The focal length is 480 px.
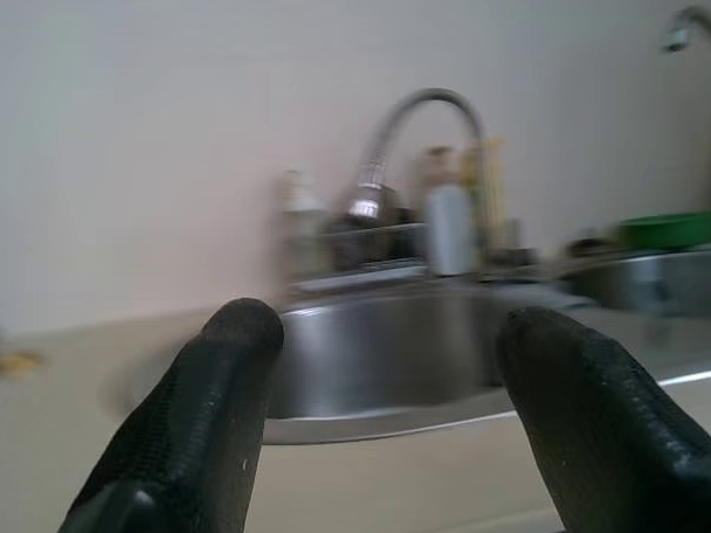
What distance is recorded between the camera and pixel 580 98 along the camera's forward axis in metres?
0.794

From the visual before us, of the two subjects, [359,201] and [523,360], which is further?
[359,201]

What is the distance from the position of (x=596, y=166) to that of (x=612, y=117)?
8.7 cm

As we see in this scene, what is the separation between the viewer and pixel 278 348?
0.347 feet

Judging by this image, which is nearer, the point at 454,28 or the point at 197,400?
the point at 197,400

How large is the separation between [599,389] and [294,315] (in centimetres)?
56.8

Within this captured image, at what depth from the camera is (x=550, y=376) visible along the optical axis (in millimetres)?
81

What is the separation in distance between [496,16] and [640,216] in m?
0.420

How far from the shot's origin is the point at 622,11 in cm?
79.5

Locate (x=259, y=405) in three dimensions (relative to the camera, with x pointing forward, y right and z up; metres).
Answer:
(0.087, -0.018, -0.025)

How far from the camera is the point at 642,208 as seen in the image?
0.823 m

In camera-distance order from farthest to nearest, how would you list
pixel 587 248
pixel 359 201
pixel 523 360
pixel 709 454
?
1. pixel 587 248
2. pixel 359 201
3. pixel 523 360
4. pixel 709 454

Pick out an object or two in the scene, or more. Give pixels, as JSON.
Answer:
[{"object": "curved faucet", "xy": [437, 95]}]

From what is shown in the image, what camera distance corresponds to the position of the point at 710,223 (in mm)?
735

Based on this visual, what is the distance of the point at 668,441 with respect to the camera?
0.192 ft

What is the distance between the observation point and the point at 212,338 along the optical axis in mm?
80

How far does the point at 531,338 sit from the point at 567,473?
0.081ft

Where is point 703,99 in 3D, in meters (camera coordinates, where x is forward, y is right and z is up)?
(0.820, 0.604, 0.289)
